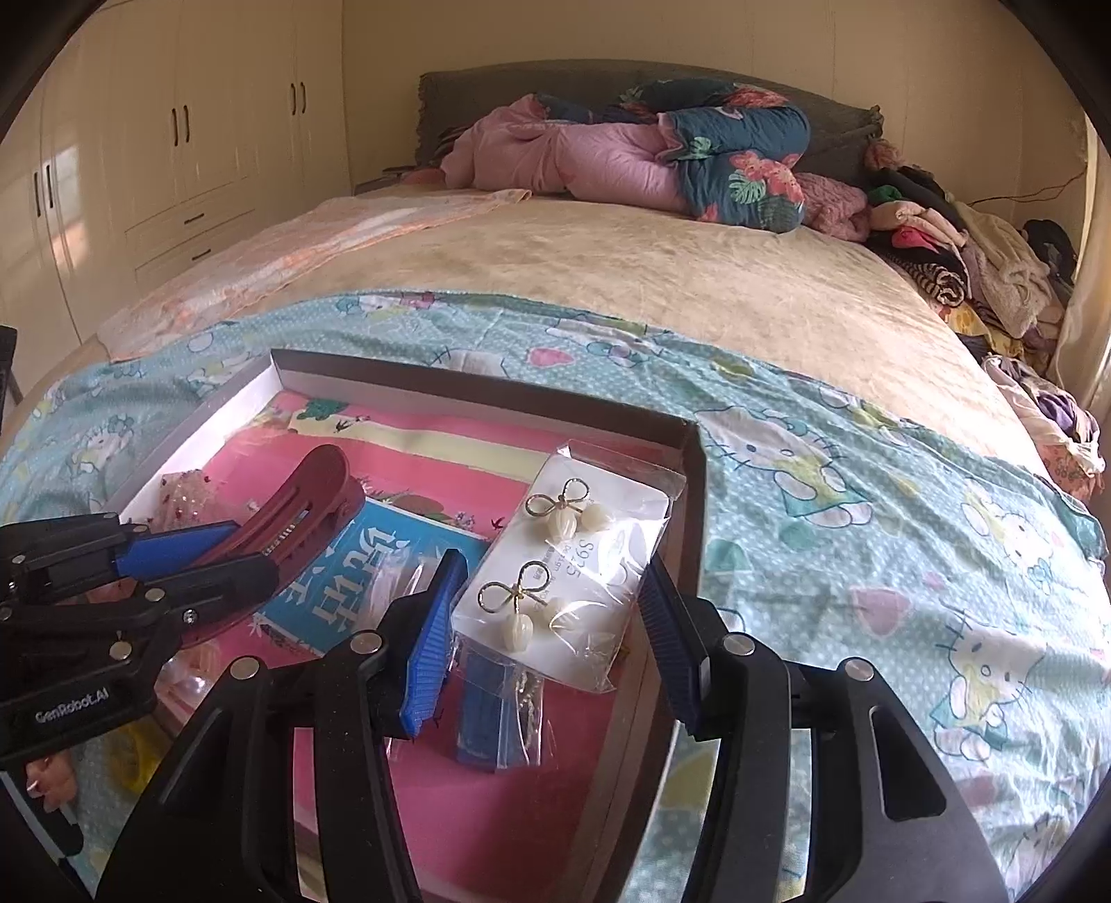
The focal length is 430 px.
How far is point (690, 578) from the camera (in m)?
0.148
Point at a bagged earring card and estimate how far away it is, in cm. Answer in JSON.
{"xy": [576, 577], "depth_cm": 10.3}
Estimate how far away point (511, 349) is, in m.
0.329
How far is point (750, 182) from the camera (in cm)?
77.4
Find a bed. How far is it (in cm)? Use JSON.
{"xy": [869, 487], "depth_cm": 21.8}
